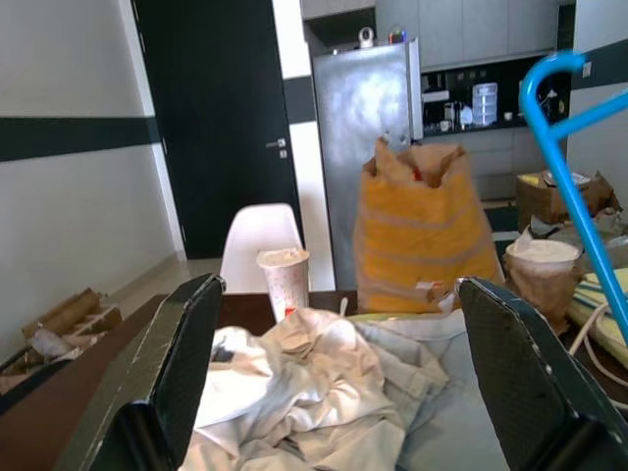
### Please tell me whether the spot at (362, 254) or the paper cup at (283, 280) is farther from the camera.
the paper cup at (283, 280)

